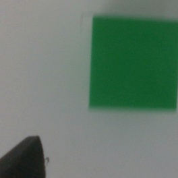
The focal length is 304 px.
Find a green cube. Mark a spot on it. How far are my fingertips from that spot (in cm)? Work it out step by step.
Where the fingertips would meet: pixel (142, 152), depth ≈ 11.9 cm
Green cube: pixel (135, 63), depth ≈ 16.0 cm
Forward = object depth - fingertip depth = 16.0 - 11.9 = 4.1 cm
Right of the fingertips ≈ -0.3 cm
Down from the fingertips ≈ -3.7 cm
Distance = √(forward² + right² + down²) = √(4.1² + (-0.3)² + (-3.7)²) = 5.5 cm
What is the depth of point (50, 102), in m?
0.21
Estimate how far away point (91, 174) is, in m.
0.21
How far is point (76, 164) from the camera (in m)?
0.21
